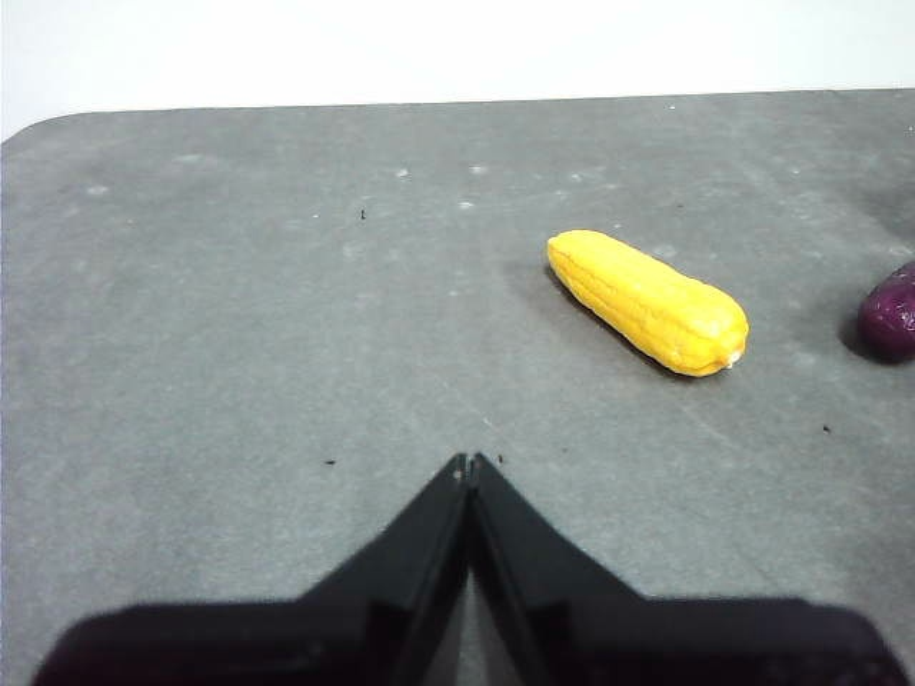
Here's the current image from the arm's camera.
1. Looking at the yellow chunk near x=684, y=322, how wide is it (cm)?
4.3 cm
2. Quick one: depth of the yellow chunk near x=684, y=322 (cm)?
29.6 cm
